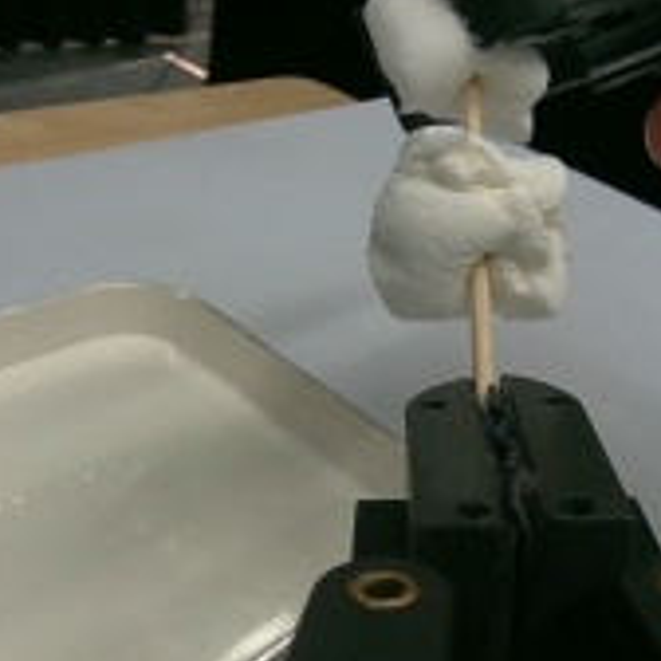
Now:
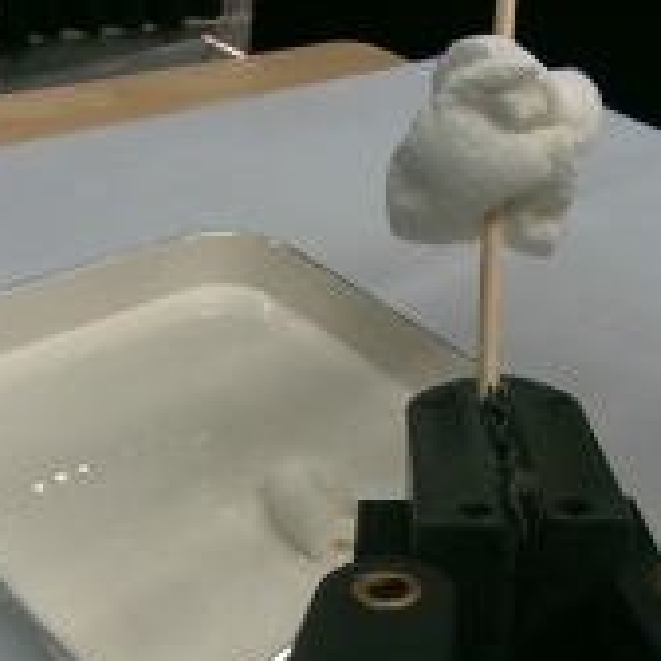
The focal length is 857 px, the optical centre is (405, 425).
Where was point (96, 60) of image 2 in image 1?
[56, 73]
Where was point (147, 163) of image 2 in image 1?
[66, 201]
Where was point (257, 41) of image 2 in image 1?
[215, 63]
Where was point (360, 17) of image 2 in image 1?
[308, 51]
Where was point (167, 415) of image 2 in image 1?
[55, 474]
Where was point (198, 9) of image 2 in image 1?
[160, 27]
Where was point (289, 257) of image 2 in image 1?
[197, 309]
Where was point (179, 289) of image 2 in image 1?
[83, 338]
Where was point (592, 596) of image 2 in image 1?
on the gripper
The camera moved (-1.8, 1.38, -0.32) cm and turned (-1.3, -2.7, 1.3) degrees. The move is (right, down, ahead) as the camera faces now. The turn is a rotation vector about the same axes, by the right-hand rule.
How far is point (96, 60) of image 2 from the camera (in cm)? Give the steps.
Match in image 1: (56, 73)
Lens distortion: small
Corrected for the turn = (56, 73) rotated by (1.3, 2.7, -1.3) degrees = (91, 64)
Disparity in x = 91 − 96 = -5 px, too small to triangulate
Depth by eye ≈ 198.8 cm
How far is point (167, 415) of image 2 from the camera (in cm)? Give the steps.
Match in image 1: (55, 474)
Lens distortion: small
Corrected for the turn = (55, 474) rotated by (1.3, 2.7, -1.3) degrees = (103, 461)
Disparity in x = 103 − 167 = -64 px
Pixels from centre = 103 − 405 = -302 px
Depth = (focal length × move right − pixels from centre × move ahead) ÷ disparity = (857 × (-1.8) − (-302) × (-0.32)) ÷ (-64) = (-1542.6 − 96.64) ÷ (-64) = -1639.24 ÷ (-64) = 25.6 cm
